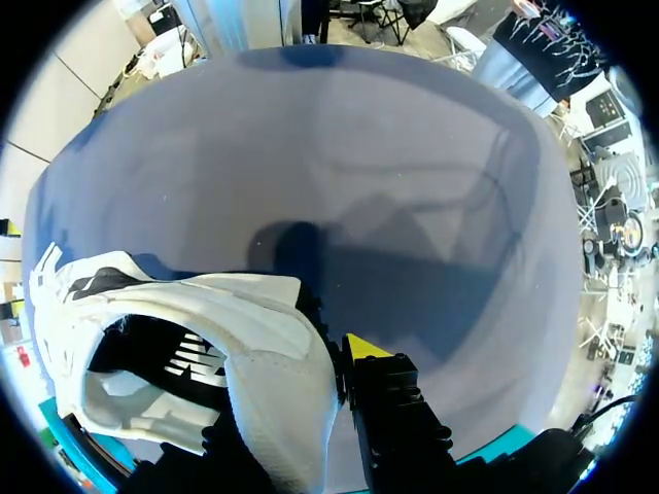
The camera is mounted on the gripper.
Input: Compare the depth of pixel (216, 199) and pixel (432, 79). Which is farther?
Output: pixel (432, 79)
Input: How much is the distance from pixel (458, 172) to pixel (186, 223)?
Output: 28.6 cm
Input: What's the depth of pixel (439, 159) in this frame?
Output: 19.7 cm
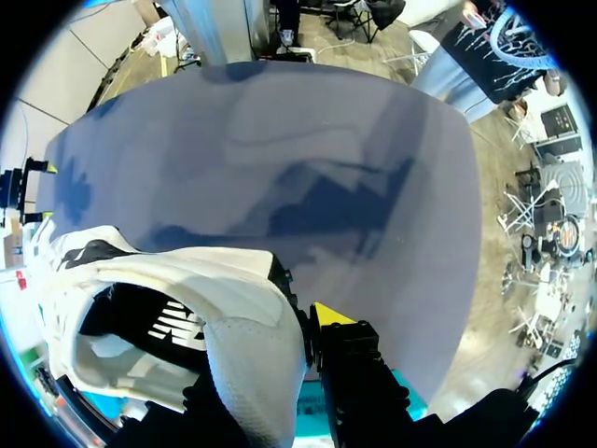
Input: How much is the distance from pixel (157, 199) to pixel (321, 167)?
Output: 29.4 cm
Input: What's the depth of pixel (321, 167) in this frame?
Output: 30.6 cm
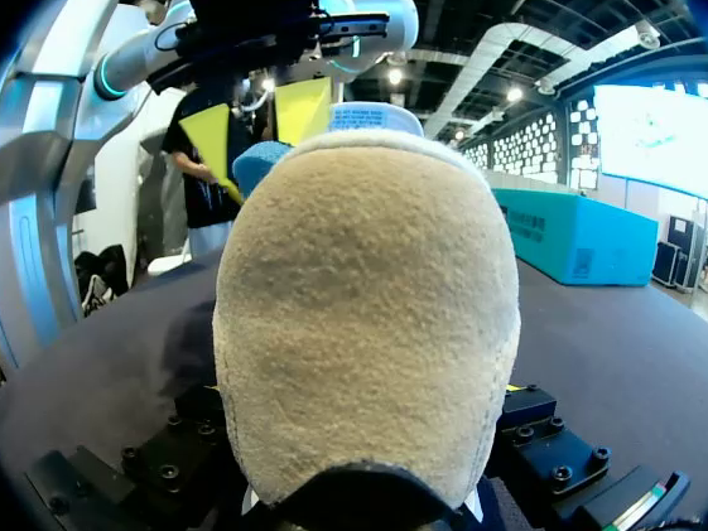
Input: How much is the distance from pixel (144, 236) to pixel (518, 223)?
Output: 310.7 cm
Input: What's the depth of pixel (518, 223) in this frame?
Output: 46.7 cm
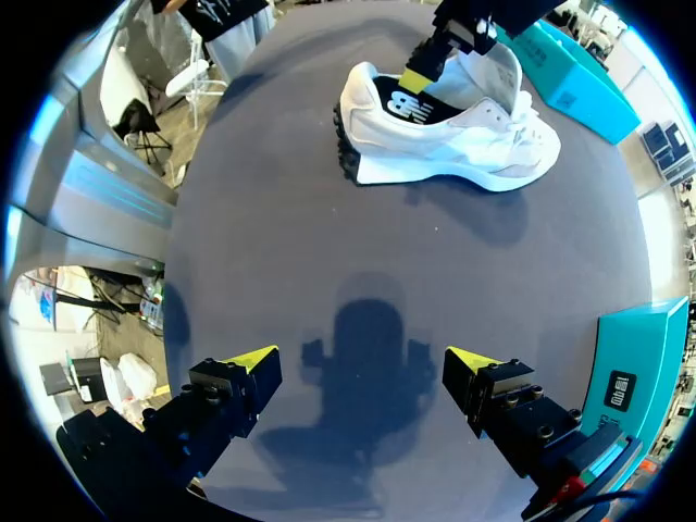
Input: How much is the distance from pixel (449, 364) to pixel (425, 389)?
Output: 13.5 cm
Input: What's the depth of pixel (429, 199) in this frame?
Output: 23.4 cm
